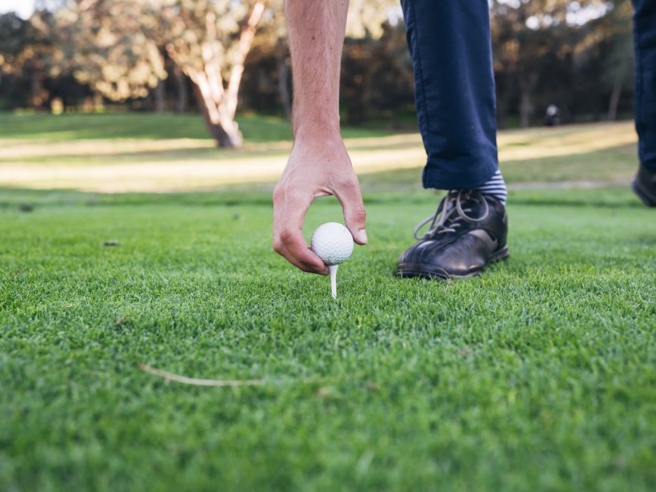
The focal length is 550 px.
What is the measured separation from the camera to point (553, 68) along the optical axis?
38.1 meters

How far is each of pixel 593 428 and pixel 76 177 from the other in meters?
12.7

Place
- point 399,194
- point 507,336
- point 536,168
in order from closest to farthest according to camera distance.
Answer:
point 507,336 → point 399,194 → point 536,168

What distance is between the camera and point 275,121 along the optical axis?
35.7 metres

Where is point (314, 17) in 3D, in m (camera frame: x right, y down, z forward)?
(-0.04, -0.61, 1.46)

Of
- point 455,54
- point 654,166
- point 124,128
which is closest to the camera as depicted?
point 455,54

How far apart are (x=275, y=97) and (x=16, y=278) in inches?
1847

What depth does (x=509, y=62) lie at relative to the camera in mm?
35752

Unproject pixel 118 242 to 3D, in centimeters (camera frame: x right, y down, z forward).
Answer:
(-103, -2, 270)

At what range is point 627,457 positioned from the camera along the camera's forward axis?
664 mm

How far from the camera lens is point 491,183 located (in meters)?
2.03

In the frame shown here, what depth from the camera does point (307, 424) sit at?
76 centimetres

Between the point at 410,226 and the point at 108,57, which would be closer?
the point at 410,226

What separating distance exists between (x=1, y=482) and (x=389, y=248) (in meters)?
2.04

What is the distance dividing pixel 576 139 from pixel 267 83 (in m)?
30.3

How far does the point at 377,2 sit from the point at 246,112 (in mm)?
28819

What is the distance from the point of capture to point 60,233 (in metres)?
3.13

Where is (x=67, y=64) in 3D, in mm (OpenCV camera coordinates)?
(-10061, -7013, 21388)

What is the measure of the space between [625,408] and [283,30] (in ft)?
70.5

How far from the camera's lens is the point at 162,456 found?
693mm

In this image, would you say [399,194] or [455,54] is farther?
[399,194]

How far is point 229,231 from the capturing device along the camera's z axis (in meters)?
3.38

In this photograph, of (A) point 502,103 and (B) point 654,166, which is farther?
(A) point 502,103
